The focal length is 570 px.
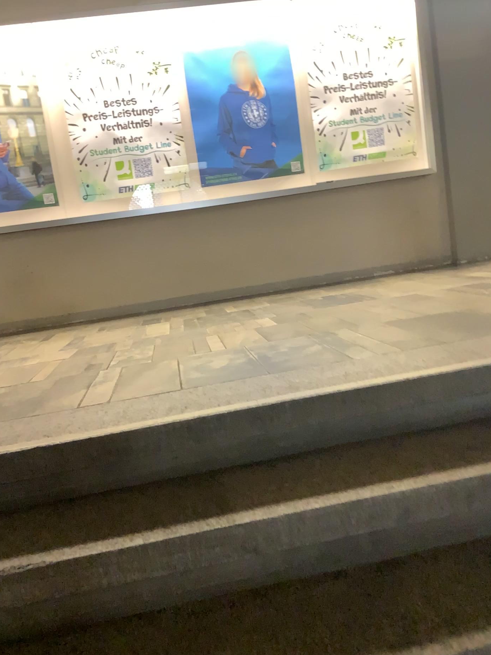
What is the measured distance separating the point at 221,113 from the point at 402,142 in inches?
58.5

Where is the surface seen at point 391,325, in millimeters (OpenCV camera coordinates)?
(589, -6, 2274)

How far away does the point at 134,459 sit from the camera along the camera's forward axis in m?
1.46

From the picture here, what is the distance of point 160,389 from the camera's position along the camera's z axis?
1784 mm

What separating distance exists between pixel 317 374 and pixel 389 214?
336 cm

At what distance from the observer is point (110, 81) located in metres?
4.24

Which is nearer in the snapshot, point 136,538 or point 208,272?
point 136,538

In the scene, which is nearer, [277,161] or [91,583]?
[91,583]

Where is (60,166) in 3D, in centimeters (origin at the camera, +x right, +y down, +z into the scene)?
(-141, -122, 427)

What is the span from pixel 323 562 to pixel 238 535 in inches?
8.5

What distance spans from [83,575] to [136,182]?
3.61 m

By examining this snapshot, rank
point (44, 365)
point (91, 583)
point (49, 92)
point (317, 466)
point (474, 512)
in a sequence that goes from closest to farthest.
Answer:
1. point (91, 583)
2. point (474, 512)
3. point (317, 466)
4. point (44, 365)
5. point (49, 92)

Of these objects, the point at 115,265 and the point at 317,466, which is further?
the point at 115,265

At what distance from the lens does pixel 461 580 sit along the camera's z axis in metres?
1.16

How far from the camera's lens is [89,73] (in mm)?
4212

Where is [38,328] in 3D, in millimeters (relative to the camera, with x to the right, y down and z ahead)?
(-1596, 9, 4361)

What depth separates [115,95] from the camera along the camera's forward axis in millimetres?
4260

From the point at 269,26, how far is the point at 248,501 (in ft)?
13.5

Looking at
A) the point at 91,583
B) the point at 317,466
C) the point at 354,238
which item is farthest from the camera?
the point at 354,238

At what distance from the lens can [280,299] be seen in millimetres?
4158

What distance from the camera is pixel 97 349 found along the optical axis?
2852 mm

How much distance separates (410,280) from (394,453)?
270cm

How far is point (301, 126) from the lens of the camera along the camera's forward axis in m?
4.48
